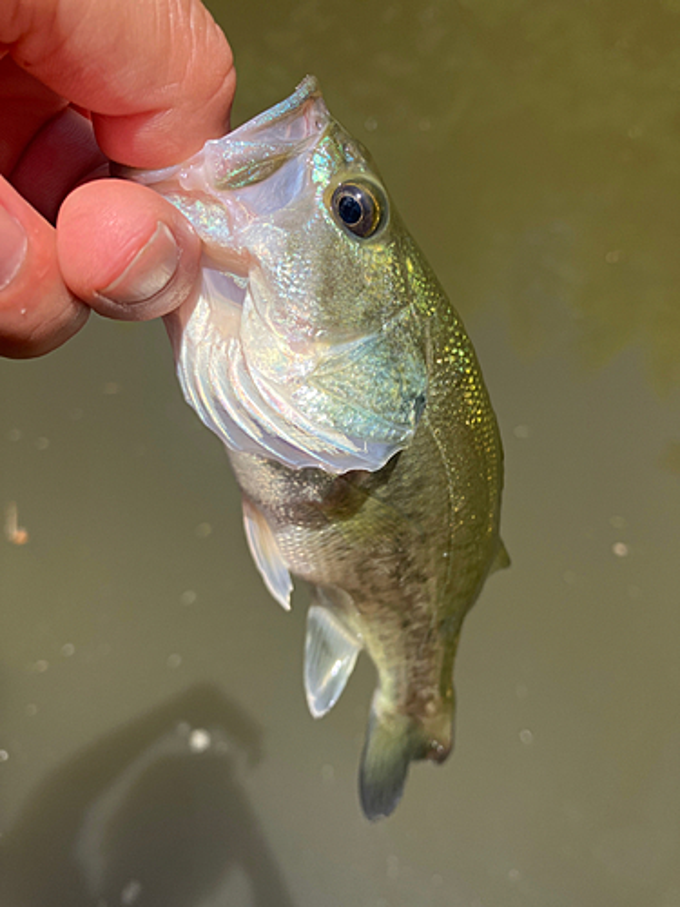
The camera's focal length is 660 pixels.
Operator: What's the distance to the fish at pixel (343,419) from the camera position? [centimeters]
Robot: The estimated depth of the fish at pixel (343,419) from the camera is 9.1cm.
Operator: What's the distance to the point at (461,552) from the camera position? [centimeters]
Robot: The estimated depth of the point at (461,552) from the camera is 11.8cm.
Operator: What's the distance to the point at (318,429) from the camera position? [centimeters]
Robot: The estimated depth of the point at (318,429) from the camera is 9.0cm.
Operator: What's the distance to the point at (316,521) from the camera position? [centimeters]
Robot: The estimated depth of the point at (316,521) from the camera is 10.8cm.
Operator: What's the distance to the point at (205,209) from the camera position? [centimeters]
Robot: The estimated depth of the point at (205,209) from the camera is 8.1cm.
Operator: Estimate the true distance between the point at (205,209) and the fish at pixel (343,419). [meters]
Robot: The estimated distance from the fish at pixel (343,419) to the point at (205,209) is 0.032m.
